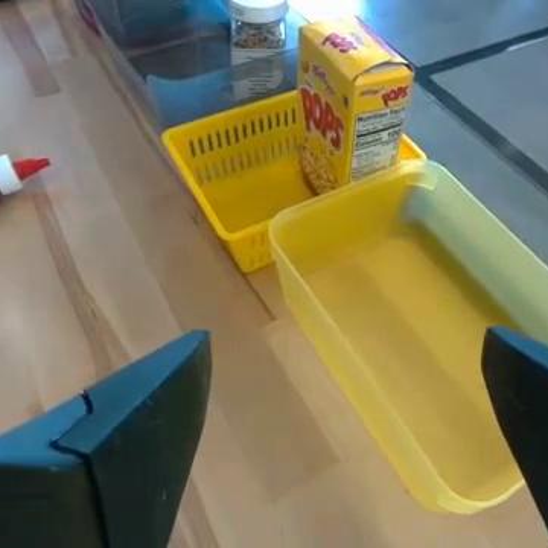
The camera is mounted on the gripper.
Prompt: Would the jaws have to travel up or down in the wrist-cam image to be aimed directly at the yellow box at x=353, y=99?
Response: Up.

Prompt: How much does the wrist need to advance for the fingertips to be even with the yellow box at x=353, y=99? In cm, please.
Response: 20.0 cm.

Prompt: does the tool need to go right to center on the yellow tray at x=437, y=350
(yes/no)
Response: Yes.

Prompt: Please estimate how far the yellow tray at x=437, y=350 lies ahead of the gripper tips along its pointing axis. In cm, please.
Response: 18.0 cm.

